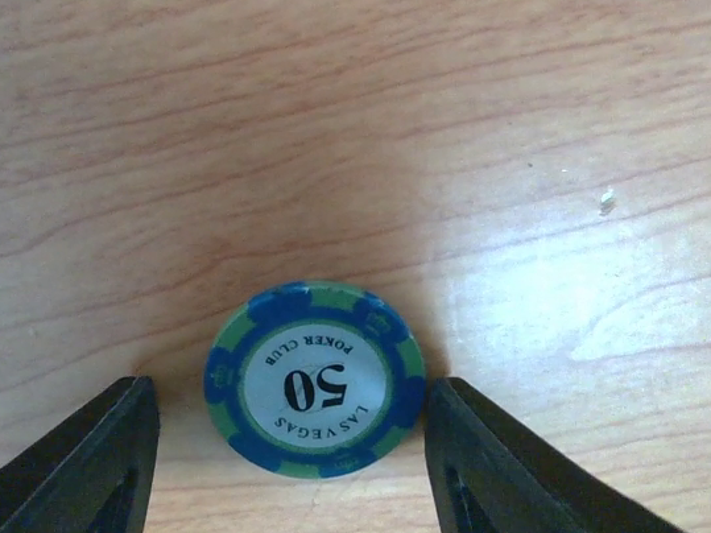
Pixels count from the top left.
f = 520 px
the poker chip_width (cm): 3.9
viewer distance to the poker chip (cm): 9.2
